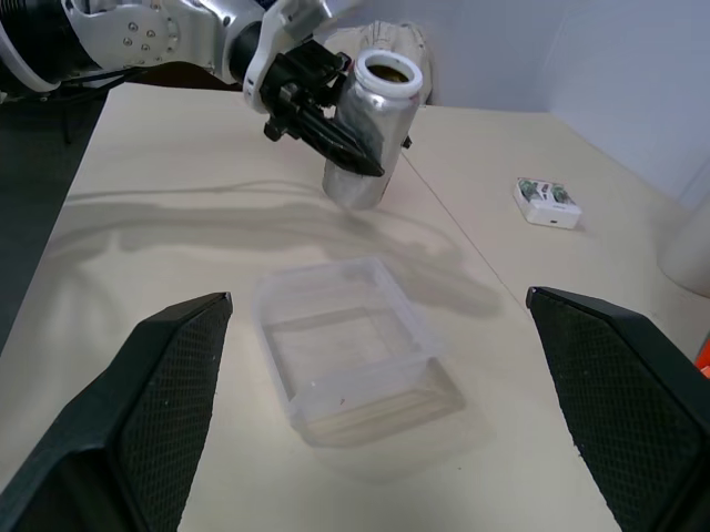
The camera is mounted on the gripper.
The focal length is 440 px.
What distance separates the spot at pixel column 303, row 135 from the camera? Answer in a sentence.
The spot at pixel column 303, row 135 appears at a camera distance of 0.316 m.
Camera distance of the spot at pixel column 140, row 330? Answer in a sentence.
The camera's distance to the spot at pixel column 140, row 330 comes out to 0.074 m.
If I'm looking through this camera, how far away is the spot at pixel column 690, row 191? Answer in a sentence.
From the viewpoint of this photo, the spot at pixel column 690, row 191 is 0.621 m away.
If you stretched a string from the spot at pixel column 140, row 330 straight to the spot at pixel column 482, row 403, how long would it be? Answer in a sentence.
The estimated distance from the spot at pixel column 482, row 403 to the spot at pixel column 140, row 330 is 0.282 m.
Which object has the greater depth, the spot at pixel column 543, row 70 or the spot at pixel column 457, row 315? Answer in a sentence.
Of the spot at pixel column 543, row 70 and the spot at pixel column 457, row 315, the one with the larger depth is the spot at pixel column 543, row 70.
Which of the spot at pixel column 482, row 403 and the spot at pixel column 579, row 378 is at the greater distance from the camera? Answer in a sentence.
From the camera's viewpoint, the farther of the spot at pixel column 482, row 403 and the spot at pixel column 579, row 378 is the spot at pixel column 482, row 403.
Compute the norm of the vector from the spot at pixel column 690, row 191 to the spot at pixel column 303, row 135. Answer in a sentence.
The real-world distance between the spot at pixel column 690, row 191 and the spot at pixel column 303, row 135 is approximately 0.604 m.
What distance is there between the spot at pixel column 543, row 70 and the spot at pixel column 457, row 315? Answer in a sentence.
The distance separating the spot at pixel column 543, row 70 and the spot at pixel column 457, row 315 is roughly 0.687 m.
